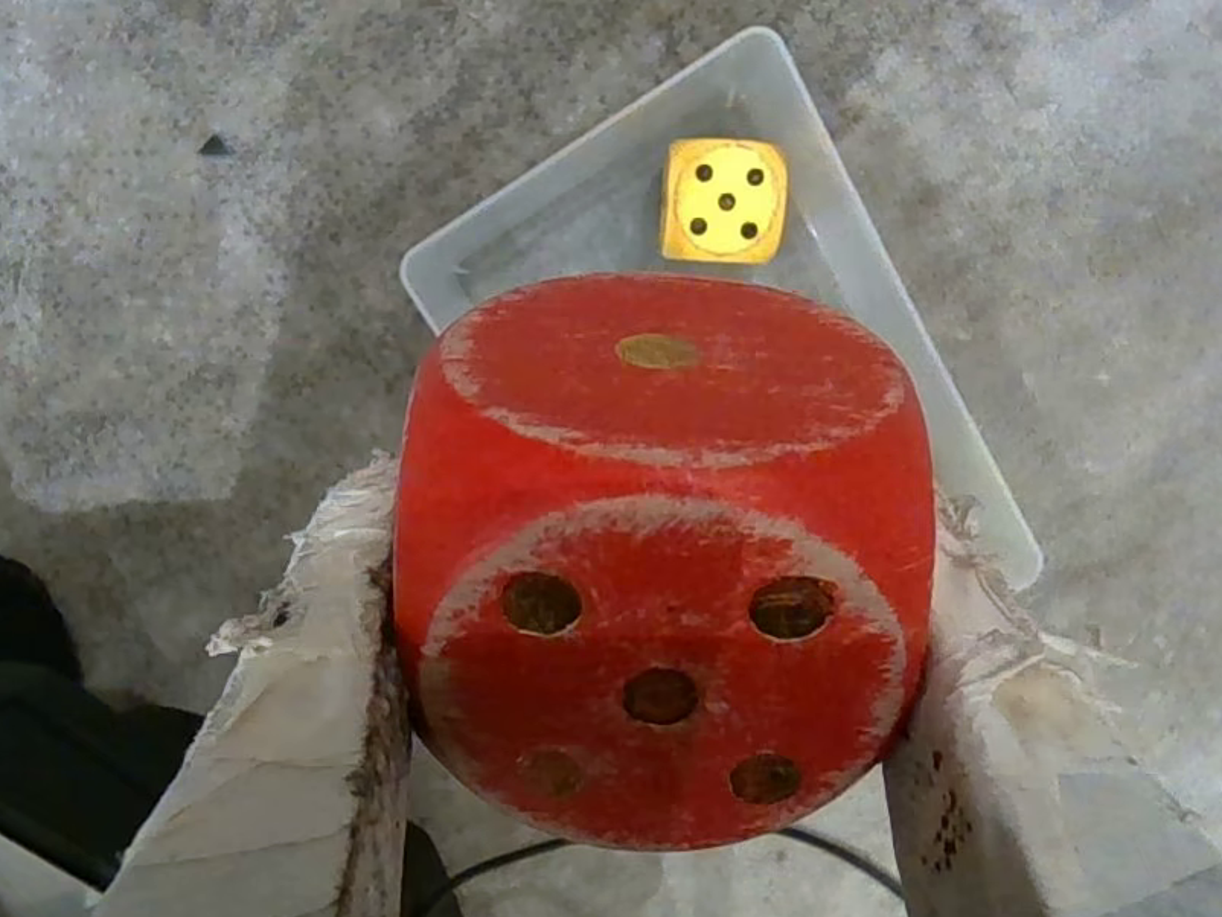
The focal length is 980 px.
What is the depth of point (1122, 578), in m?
0.523
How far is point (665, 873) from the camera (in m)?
0.593
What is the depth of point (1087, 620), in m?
0.532
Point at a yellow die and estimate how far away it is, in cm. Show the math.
Pixel: (727, 172)
Edges: (665, 197), (785, 203)
Apparent size = sqrt((785 - 665)**2 + (203 - 197)**2) = 120 px
Physical size ~ 5.2 cm
Distance = focal length * physical size / apparent size = 980 * 5.2 / 120 = 42.5 cm
